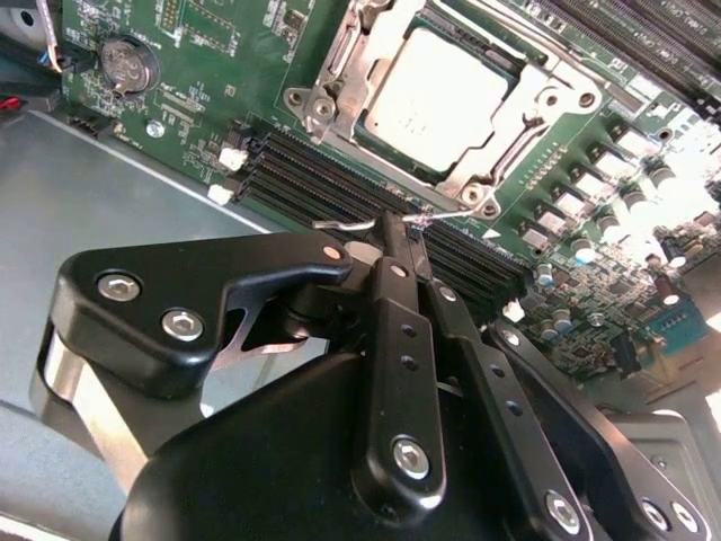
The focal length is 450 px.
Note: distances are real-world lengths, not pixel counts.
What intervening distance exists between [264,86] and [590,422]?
16.1cm

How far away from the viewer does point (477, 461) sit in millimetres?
77

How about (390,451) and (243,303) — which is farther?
(243,303)

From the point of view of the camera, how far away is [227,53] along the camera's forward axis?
173 mm

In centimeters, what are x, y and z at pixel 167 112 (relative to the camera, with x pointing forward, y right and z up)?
(19.4, -8.4, 6.8)

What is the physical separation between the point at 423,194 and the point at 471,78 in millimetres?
53

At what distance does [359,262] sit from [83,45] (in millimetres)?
156

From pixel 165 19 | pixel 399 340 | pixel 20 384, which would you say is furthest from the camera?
pixel 165 19

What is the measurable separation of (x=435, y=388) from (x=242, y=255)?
0.049 metres

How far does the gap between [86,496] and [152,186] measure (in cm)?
13.3

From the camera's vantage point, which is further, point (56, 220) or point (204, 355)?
point (56, 220)

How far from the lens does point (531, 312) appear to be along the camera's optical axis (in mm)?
226

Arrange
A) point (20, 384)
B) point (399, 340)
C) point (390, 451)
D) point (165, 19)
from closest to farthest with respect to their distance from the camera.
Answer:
point (390, 451) → point (399, 340) → point (20, 384) → point (165, 19)

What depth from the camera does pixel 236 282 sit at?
89 mm

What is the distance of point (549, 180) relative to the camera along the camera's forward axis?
181 mm

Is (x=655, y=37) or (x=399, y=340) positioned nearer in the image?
(x=399, y=340)

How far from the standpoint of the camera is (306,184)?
20.1 centimetres

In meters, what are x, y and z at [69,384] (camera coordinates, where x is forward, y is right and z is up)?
(0.075, -0.049, -0.020)

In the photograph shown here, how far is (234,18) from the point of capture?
16.4cm

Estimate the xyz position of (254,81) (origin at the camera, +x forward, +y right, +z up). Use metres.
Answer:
(0.178, -0.042, 0.075)

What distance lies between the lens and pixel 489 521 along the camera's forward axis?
67 mm

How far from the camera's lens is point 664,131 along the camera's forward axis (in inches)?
6.30
